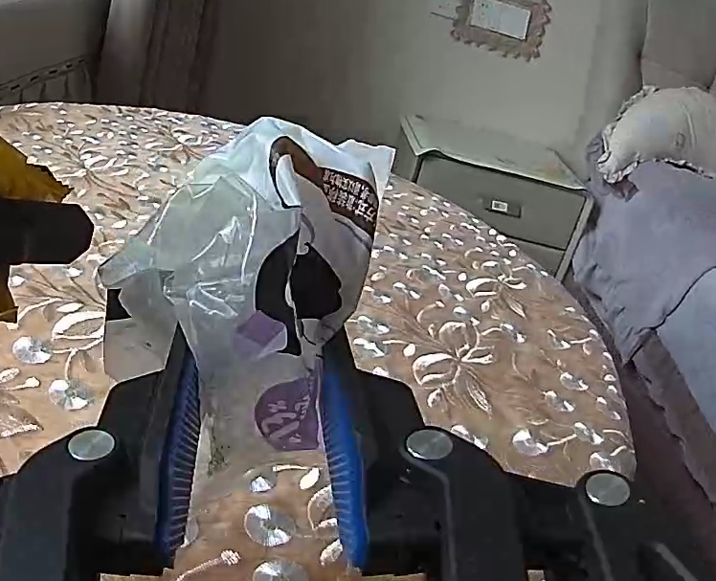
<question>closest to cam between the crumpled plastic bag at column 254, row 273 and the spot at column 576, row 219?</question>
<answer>the crumpled plastic bag at column 254, row 273</answer>
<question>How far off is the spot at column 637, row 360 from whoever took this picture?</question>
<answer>1.11 meters</answer>
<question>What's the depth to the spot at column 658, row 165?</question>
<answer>1.31 meters</answer>
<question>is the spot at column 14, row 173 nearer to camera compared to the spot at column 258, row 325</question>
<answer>no</answer>
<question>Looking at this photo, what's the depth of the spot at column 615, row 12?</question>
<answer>1.41 meters</answer>
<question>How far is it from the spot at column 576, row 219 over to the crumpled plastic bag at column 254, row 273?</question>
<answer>1.45 meters</answer>
